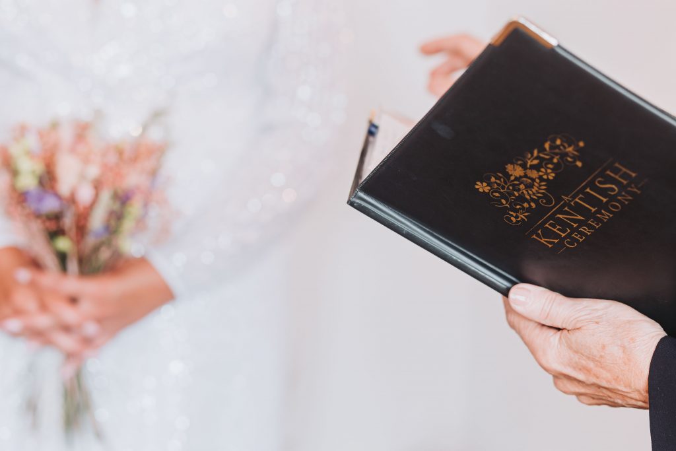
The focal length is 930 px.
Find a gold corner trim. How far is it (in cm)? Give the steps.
Pixel: (528, 30)
Opposite edges: (501, 30), (556, 38)
Span in pixels = √((556 − 501)² + (38 − 30)²) = 56 px
Actual span ≈ 4.6 cm
Depth = focal length × actual span ÷ span in pixels = 930 × 4.6 ÷ 56 = 76.4 cm
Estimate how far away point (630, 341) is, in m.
0.95
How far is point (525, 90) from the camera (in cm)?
80.4
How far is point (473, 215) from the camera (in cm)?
94.4
